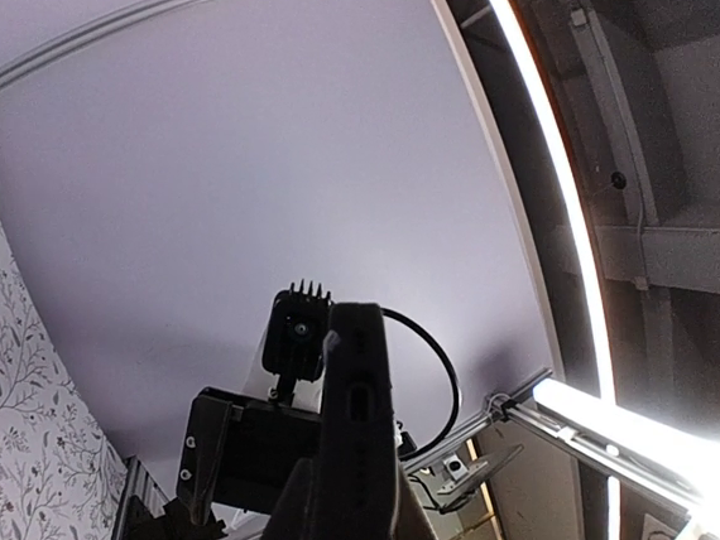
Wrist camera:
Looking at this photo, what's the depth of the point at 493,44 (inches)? approximately 95.5 inches
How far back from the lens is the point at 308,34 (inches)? approximately 28.1 inches
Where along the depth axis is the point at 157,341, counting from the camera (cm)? approximately 67.9 centimeters
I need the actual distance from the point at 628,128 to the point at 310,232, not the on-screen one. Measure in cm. approximately 204.1 centimeters
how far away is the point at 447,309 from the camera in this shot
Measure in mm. approximately 869 millimeters
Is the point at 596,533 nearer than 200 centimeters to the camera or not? no
